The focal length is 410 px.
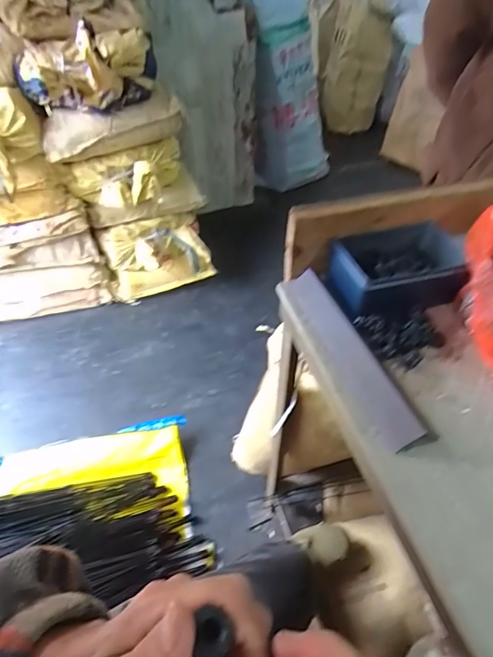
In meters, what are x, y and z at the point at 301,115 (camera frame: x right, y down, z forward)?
(0.289, -1.101, 2.154)

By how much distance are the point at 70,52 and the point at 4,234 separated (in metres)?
0.612

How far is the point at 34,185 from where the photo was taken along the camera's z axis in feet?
4.485

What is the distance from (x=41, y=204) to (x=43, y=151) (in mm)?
185

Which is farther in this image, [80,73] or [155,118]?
[155,118]

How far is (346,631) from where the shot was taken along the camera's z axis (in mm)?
854

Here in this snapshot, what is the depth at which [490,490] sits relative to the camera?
34.3cm

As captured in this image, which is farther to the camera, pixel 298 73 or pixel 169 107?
pixel 298 73

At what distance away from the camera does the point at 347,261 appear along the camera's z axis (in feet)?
1.574

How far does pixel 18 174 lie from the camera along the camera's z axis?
1350 mm

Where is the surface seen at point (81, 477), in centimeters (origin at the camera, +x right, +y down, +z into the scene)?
(-47.2, 43.0, 117.2)

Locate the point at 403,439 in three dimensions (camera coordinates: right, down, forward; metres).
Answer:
(0.148, 0.105, 0.377)

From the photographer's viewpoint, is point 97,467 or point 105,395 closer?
point 97,467

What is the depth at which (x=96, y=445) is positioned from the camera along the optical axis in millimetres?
1212

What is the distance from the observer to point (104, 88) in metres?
1.210

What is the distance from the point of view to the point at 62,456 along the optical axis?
1.204m

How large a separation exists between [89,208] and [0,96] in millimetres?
410

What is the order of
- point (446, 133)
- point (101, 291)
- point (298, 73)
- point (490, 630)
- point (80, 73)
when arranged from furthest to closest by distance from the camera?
point (298, 73) → point (101, 291) → point (80, 73) → point (446, 133) → point (490, 630)

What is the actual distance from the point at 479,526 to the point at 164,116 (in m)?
1.358

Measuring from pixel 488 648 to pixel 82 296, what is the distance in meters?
1.663

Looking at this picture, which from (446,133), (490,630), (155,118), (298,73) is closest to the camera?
(490,630)

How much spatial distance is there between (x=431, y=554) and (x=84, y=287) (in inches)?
62.12

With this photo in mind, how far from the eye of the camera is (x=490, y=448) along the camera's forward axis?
373 millimetres
